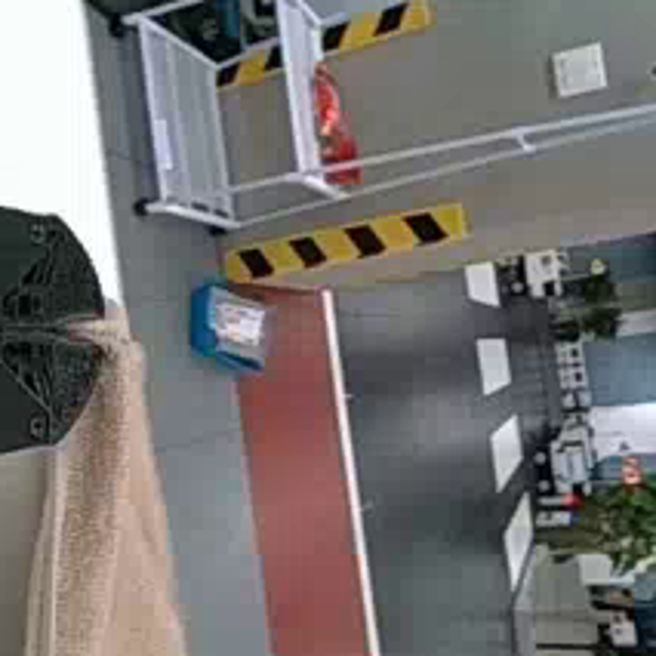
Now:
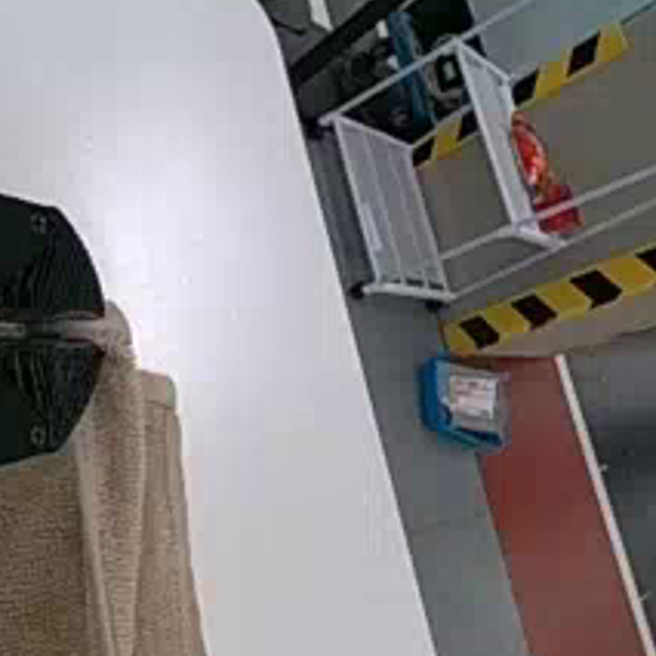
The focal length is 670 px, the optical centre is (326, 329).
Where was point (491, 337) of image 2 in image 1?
[266, 269]
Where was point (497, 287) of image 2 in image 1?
[279, 224]
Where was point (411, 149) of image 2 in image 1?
[216, 69]
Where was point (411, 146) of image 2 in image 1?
[217, 65]
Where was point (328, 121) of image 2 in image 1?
[132, 21]
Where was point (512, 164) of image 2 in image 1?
[309, 113]
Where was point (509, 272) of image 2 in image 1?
[292, 212]
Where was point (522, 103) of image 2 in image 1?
[329, 50]
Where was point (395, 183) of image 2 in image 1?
[195, 106]
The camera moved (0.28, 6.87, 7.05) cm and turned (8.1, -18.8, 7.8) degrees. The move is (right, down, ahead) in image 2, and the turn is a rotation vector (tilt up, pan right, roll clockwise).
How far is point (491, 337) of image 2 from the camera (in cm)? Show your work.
Match in image 1: (266, 269)
Lens distortion: small
With the camera's turn undone = (266, 269) rotated by (-8.1, 18.8, -7.8) degrees = (487, 358)
Shift in y = 358 - 337 = 21 px
Pixels from centre = 358 - 329 = 29 px
Depth = (focal length * move down - pixels from centre * move ahead) / shift = (670 * 6.87 - 29 * 7.05) / 21 = (4602.9 - 204.45) / 21 = 4398.45 / 21 = 209.4 cm
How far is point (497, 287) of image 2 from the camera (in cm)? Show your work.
Match in image 1: (279, 224)
Lens distortion: small
With the camera's turn undone = (279, 224) rotated by (-8.1, 18.8, -7.8) degrees = (494, 311)
Shift in y = 311 - 287 = 24 px
Pixels from centre = 311 - 329 = -18 px
Depth = (focal length * move down - pixels from centre * move ahead) / shift = (670 * 6.87 - (-18) * 7.05) / 24 = (4602.9 - (-126.9)) / 24 = 4729.8 / 24 = 197.1 cm
